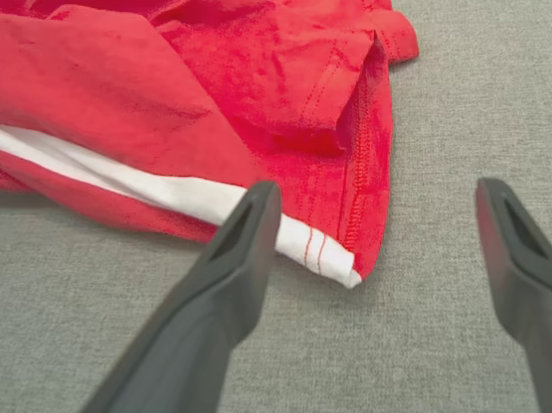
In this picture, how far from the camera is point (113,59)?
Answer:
0.238m
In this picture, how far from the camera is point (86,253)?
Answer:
0.248m
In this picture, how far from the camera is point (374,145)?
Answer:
0.224m
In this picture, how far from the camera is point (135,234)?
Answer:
0.246m
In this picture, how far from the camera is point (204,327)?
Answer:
0.078m
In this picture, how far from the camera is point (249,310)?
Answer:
0.090m
